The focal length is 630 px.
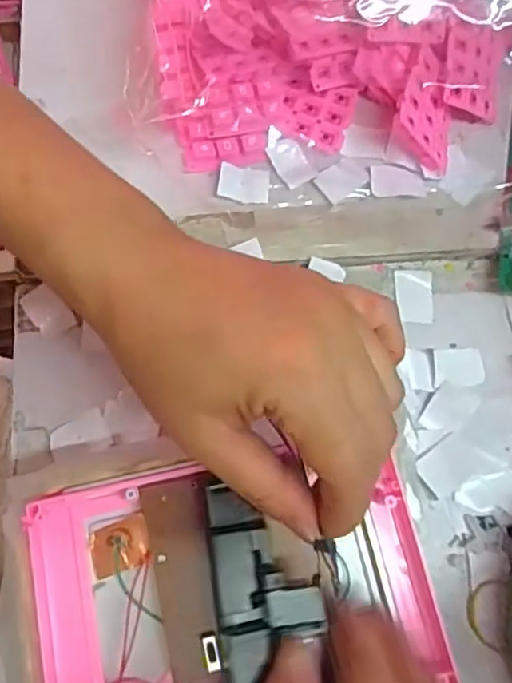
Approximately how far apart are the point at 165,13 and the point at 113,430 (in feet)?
0.711

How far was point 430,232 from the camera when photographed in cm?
35.5

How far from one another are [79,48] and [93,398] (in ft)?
0.696

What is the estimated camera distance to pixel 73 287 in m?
0.223

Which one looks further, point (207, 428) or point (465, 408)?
point (465, 408)

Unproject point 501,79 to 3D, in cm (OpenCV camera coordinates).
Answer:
(14.6, -15.8, 36.7)

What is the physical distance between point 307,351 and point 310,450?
0.032m

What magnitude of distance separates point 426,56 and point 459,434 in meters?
0.205

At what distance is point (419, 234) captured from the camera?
35.4cm

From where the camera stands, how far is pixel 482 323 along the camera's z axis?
14.09 inches

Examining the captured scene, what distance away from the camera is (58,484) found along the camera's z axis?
0.286 meters

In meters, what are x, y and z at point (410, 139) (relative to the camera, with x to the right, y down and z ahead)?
(0.083, -0.112, 0.336)

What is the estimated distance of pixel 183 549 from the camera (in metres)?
0.286

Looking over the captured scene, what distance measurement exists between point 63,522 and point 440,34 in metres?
0.320

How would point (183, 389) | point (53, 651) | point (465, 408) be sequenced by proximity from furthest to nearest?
1. point (465, 408)
2. point (53, 651)
3. point (183, 389)

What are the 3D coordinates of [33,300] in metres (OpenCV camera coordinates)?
(-0.122, -0.024, 0.334)

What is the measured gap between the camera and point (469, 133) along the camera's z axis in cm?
37.3

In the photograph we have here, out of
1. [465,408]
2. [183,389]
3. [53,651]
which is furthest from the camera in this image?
[465,408]

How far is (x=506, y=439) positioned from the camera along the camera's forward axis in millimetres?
348

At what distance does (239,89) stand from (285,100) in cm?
3.0

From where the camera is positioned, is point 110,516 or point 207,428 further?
point 110,516

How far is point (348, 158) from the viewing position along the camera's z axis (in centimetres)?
35.6

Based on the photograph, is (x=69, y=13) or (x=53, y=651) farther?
(x=69, y=13)
